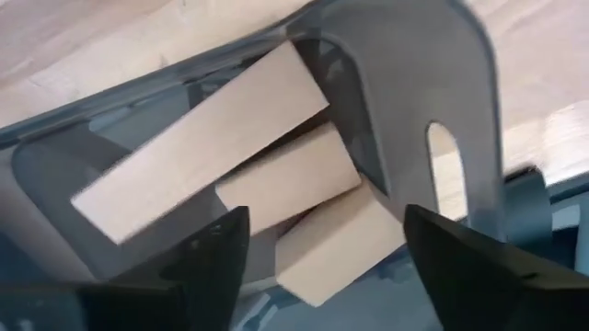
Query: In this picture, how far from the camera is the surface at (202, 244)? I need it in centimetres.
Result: Maybe 7.2 centimetres.
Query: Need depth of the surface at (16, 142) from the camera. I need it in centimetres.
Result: 14.4 centimetres.
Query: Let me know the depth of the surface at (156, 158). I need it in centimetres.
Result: That's 13.3 centimetres.
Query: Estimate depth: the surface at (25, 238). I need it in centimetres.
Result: The depth is 16.8 centimetres.
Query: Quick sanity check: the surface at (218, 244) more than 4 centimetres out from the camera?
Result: Yes.
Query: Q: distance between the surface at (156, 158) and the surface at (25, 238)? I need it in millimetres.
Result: Looks like 108 millimetres.
